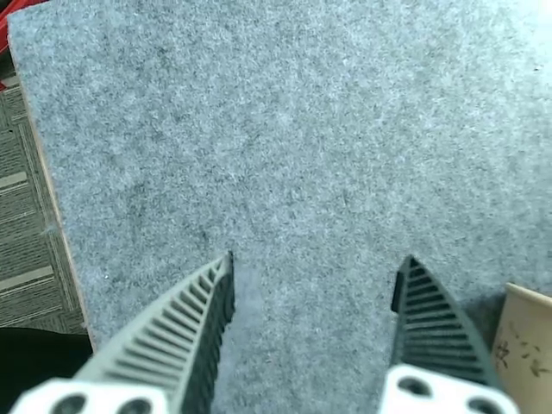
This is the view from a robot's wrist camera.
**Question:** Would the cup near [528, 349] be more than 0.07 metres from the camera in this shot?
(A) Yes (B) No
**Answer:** A

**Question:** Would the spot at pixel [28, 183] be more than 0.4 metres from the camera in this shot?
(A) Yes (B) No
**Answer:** A

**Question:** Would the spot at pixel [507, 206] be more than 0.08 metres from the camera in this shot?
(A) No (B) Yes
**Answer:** B

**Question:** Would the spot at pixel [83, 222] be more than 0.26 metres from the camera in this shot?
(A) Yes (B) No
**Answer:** B

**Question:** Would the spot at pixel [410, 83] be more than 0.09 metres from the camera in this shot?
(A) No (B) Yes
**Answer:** B

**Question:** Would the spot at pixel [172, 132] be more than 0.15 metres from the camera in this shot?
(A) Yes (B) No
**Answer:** A

